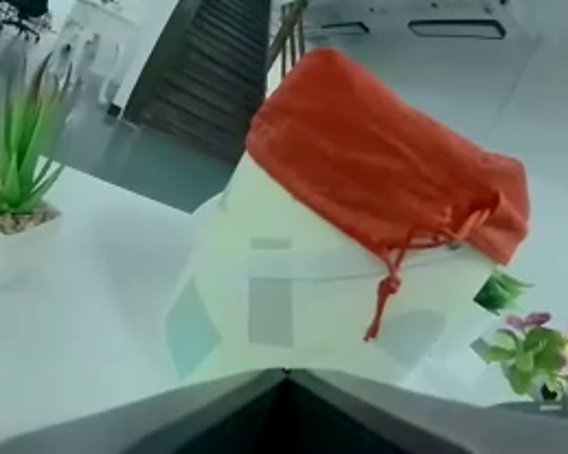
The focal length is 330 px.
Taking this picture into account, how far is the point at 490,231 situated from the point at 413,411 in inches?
3.57

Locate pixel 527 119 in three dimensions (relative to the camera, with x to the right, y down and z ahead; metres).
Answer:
(1.952, -0.835, 2.217)

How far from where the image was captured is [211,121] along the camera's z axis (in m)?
2.95

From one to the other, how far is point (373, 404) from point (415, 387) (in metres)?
0.30

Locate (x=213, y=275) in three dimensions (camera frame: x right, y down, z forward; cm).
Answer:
(-3.7, 2.6, 17.1)

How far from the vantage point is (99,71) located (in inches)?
99.18

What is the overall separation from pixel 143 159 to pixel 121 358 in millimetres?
2069

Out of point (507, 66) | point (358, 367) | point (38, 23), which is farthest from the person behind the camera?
point (38, 23)

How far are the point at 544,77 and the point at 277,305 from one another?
3.16 m

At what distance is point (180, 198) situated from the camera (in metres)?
1.83

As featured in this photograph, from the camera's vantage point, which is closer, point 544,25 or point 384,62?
point 544,25

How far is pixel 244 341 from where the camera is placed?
0.527ft

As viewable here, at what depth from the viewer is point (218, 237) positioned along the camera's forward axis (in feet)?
0.57

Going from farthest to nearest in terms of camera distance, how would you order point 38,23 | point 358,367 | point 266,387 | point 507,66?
point 38,23 > point 507,66 > point 358,367 > point 266,387

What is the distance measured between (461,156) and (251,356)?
13.3cm

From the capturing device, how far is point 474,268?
0.471 ft

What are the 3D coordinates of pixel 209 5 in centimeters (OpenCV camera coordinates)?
(-92.1, -272.8, 352.0)

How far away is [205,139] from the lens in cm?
283.3

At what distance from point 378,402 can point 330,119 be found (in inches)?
4.25

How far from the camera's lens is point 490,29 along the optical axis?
2097mm

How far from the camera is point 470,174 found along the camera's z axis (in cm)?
12.2

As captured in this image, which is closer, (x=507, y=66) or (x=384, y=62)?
(x=507, y=66)
